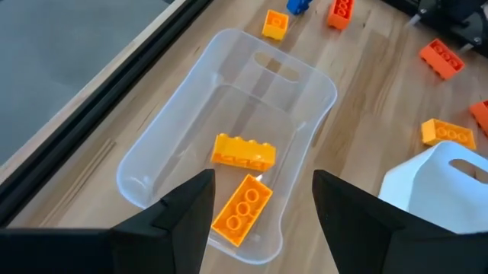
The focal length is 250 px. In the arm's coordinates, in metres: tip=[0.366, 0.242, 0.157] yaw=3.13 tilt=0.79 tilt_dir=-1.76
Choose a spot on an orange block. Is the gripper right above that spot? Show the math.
Orange block: pixel (234, 221)
Spot straight below the gripper: (231, 219)
Offset right in the image ≈ 0.003 m
Offset up in the image ≈ -0.001 m
Image right, in the arm's axes = (cos(yaw), sin(yaw)) = (cos(3.13), sin(3.13)) = (-1.000, 0.012)
Image up, in the arm's axes = (-sin(yaw), cos(yaw)) = (-0.012, -1.000)
Move = offset right × image right + offset up × image up = 0.003 × (-1.000, 0.012) + (-0.001) × (-0.012, -1.000) = (-0.003, 0.001) m
Goal = tip + move = (0.366, 0.242) + (-0.003, 0.001) = (0.363, 0.243) m
Distance to move = √((-0.003)² + 0.001²) = 0.003 m
Lined up (within 0.02 m)? 0.003 < 0.02, so yes
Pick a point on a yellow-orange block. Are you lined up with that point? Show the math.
Yellow-orange block: pixel (241, 153)
Spot straight below the gripper: (231, 219)
Offset right in the image ≈ 0.007 m
Offset up in the image ≈ 0.066 m
Image right, in the arm's axes = (cos(yaw), sin(yaw)) = (cos(3.13), sin(3.13)) = (-1.000, 0.012)
Image up, in the arm's axes = (-sin(yaw), cos(yaw)) = (-0.012, -1.000)
Move = offset right × image right + offset up × image up = 0.007 × (-1.000, 0.012) + 0.066 × (-0.012, -1.000) = (-0.008, -0.066) m
Goal = tip + move = (0.366, 0.242) + (-0.008, -0.066) = (0.358, 0.176) m
Distance to move = √((-0.008)² + (-0.066)²) = 0.066 m
Lined up (within 0.02 m)? 0.066 ≥ 0.02, so no
